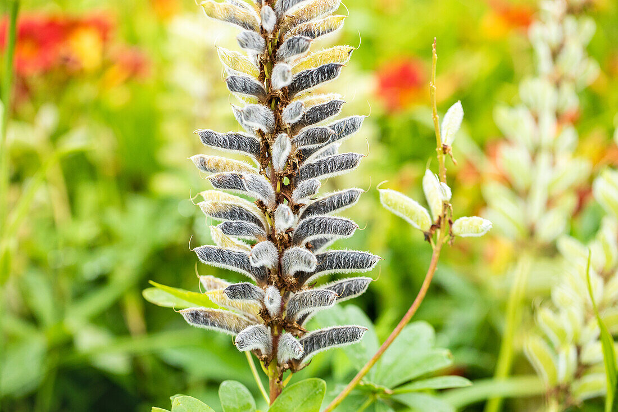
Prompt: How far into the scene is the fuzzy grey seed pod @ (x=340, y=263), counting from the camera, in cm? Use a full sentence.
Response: Along the camera's viewing axis, the fuzzy grey seed pod @ (x=340, y=263) is 33.6 cm out.

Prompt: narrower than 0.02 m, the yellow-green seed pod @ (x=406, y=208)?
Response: Yep

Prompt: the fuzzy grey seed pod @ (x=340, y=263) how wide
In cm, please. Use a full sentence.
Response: The width across the fuzzy grey seed pod @ (x=340, y=263) works out to 1.0 cm.

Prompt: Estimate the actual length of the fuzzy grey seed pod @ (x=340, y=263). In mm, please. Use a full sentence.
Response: Taking its longest dimension, the fuzzy grey seed pod @ (x=340, y=263) measures about 36 mm.

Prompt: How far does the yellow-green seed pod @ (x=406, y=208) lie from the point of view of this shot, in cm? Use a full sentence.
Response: The camera sees the yellow-green seed pod @ (x=406, y=208) at a depth of 35.9 cm.

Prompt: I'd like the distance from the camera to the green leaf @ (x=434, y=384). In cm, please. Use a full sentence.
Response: Relative to the camera, the green leaf @ (x=434, y=384) sits at a depth of 38.7 cm.

